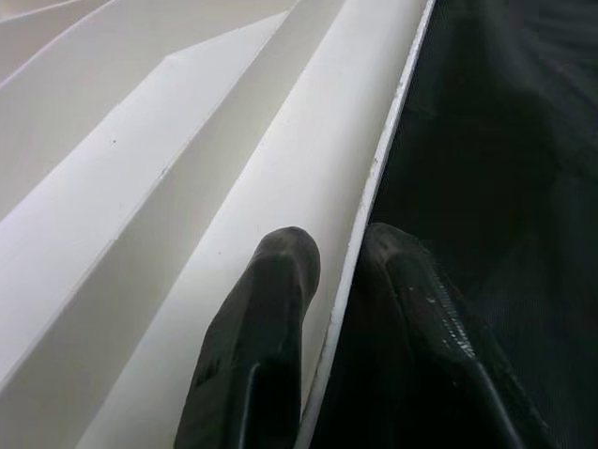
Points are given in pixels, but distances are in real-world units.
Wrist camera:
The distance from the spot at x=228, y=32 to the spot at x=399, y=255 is 22.3 centimeters.
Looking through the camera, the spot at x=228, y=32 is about 24.2 centimeters away.
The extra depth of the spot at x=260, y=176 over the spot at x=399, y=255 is 9.4 centimeters.
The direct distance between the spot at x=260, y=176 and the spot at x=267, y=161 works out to 1.0 centimeters.
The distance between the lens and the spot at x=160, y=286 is 13.1 centimeters.
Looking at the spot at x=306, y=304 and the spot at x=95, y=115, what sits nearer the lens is the spot at x=306, y=304.
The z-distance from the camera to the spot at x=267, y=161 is 17.2 centimeters.
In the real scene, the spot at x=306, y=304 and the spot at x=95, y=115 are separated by 19.5 centimeters, point to point.
